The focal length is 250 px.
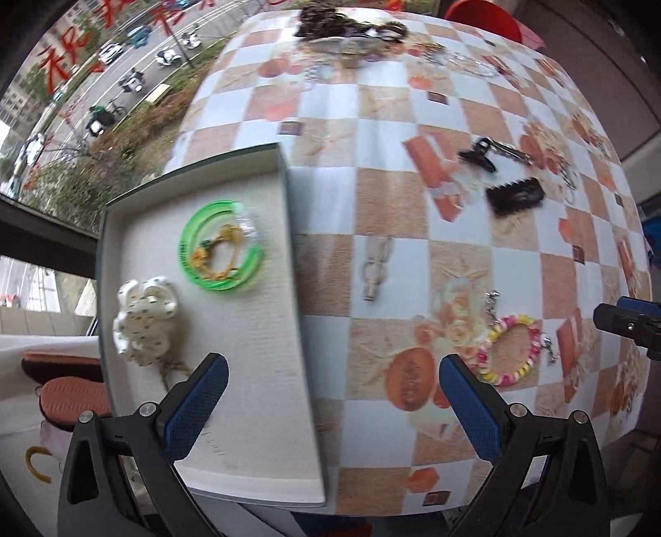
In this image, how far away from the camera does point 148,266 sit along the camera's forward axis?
206 millimetres

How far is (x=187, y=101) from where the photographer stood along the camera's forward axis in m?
1.411

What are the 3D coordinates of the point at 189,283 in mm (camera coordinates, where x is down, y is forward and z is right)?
(1, 200, -127)

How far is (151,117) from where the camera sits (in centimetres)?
142.9

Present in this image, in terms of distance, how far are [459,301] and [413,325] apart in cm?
4.5

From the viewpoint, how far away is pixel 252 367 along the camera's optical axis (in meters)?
0.188

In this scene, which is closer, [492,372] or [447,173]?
[492,372]

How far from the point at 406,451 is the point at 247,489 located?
5.69 inches

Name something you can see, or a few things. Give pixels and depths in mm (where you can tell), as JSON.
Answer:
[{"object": "tray", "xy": [247, 413], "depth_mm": 183}, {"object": "green ring", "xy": [222, 247]}]

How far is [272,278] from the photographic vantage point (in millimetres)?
198

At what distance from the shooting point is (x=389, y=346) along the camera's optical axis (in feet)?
0.627

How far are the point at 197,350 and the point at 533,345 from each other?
304 millimetres

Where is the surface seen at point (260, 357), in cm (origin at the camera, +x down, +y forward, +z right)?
(5.9, 18.9, -5.7)

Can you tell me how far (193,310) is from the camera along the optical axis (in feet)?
0.644

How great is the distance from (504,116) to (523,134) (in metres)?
0.034

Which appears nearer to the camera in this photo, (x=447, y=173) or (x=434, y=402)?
(x=434, y=402)

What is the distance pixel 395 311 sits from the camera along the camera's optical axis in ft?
0.640

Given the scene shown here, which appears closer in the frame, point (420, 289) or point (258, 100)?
point (420, 289)
